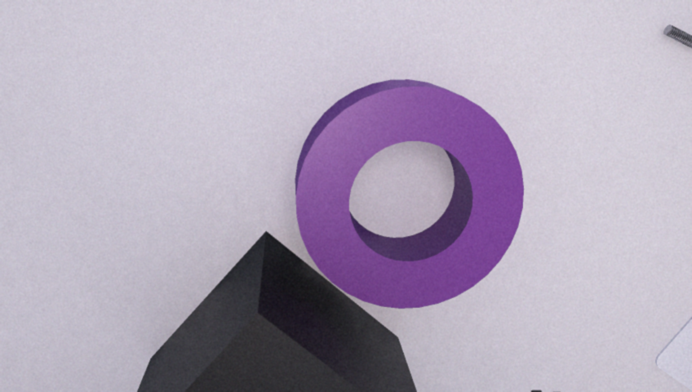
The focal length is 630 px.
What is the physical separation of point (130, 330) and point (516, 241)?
11.6cm

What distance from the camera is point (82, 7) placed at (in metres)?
0.160

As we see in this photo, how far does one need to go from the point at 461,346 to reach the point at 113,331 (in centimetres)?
10.4

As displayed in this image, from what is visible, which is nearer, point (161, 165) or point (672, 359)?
point (161, 165)

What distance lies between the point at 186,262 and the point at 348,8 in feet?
0.274

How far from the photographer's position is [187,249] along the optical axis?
0.589ft

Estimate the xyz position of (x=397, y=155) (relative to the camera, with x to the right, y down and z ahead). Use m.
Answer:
(0.015, -0.011, 0.178)

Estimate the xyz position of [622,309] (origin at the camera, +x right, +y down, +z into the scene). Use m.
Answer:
(0.086, 0.035, 0.197)

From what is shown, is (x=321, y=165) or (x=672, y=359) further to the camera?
(x=672, y=359)

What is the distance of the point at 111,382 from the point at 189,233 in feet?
0.174

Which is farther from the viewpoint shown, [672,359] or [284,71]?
[672,359]

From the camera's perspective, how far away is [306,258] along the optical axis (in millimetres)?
183

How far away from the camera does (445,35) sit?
170mm

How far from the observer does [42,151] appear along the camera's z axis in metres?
0.169

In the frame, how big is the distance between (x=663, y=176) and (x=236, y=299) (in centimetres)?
12.8

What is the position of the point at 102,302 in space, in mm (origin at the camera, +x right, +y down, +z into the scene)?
(-70, 31, 182)

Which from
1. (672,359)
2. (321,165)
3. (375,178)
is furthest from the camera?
(672,359)

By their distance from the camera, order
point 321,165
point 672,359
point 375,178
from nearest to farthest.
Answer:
point 321,165 < point 375,178 < point 672,359

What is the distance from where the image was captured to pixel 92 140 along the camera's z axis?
0.169 meters

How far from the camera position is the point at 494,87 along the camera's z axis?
0.574 ft

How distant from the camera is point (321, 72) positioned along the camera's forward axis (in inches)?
6.68

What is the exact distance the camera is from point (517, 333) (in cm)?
19.6

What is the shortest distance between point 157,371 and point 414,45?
111 millimetres
